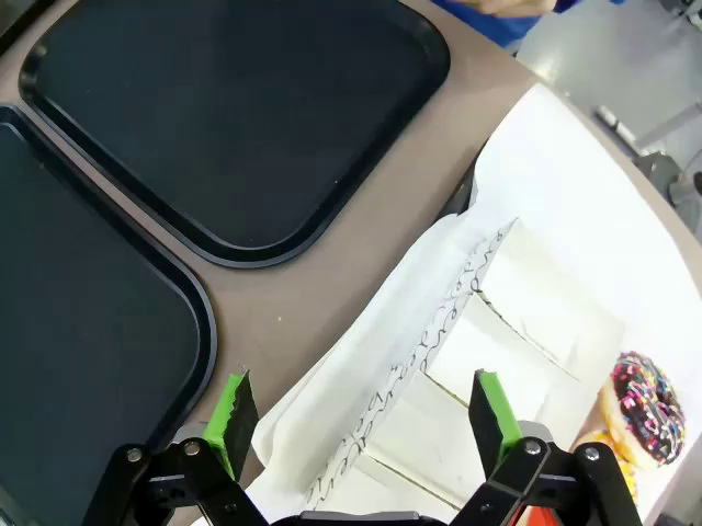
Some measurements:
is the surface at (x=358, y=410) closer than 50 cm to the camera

Yes.

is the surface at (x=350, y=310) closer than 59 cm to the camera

Yes.

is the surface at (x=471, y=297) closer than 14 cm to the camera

No.

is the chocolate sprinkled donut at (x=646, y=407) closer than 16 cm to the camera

No.

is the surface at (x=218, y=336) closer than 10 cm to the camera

No.

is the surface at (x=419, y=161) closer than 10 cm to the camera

No.

